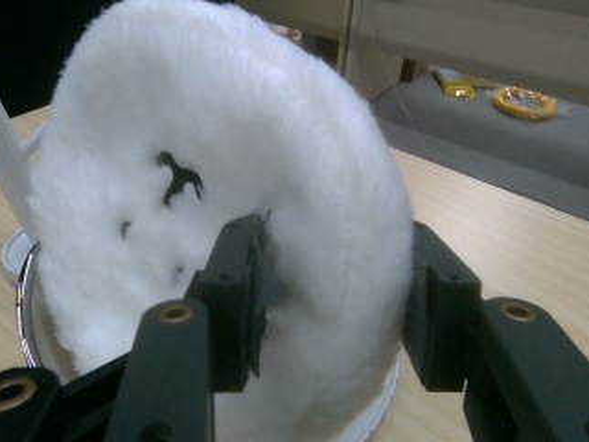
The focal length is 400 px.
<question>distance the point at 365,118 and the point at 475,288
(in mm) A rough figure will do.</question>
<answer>Straight-line distance, the point at 365,118 to the point at 475,288: 40 mm.</answer>
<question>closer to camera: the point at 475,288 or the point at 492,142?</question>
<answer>Of the point at 475,288 and the point at 492,142, the one in front from the camera's view is the point at 475,288.</answer>
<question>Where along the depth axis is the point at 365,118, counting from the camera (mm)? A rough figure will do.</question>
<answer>In camera coordinates, the point at 365,118 has a depth of 84 mm.</answer>
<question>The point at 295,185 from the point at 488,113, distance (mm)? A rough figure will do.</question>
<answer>distance from the point at 295,185 to the point at 488,113 is roughly 2001 mm</answer>
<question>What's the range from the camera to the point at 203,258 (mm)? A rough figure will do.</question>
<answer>The range from the camera to the point at 203,258 is 108 mm.</answer>
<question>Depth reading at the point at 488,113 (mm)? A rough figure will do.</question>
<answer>Measured from the camera, the point at 488,113 is 1817 mm away.</answer>
